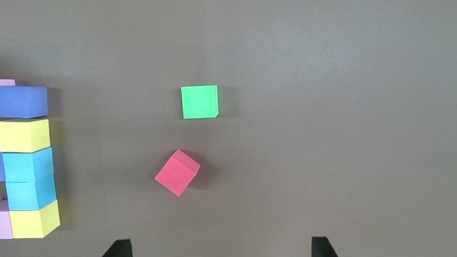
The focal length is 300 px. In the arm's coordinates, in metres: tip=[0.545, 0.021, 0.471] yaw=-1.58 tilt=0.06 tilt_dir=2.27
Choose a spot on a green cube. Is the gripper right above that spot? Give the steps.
Green cube: at (199, 99)
Going straight down, the gripper lands at: (245, 126)
Offset right in the image: about -0.083 m
Offset up in the image: about 0.059 m
Image right, in the arm's axes = (cos(yaw), sin(yaw)) = (cos(-1.58), sin(-1.58)) = (-0.009, -1.000)
Image up, in the arm's axes = (-sin(yaw), cos(yaw)) = (1.000, -0.009)
Move = offset right * image right + offset up * image up = -0.083 * (-0.009, -1.000) + 0.059 * (1.000, -0.009) = (0.060, 0.082) m
Target = tip + move = (0.545, 0.021) + (0.060, 0.082) = (0.605, 0.103) m
Distance to move = sqrt(0.060^2 + 0.082^2) = 0.102 m
Lined up (within 0.02 m)? 0.102 >= 0.02, so no
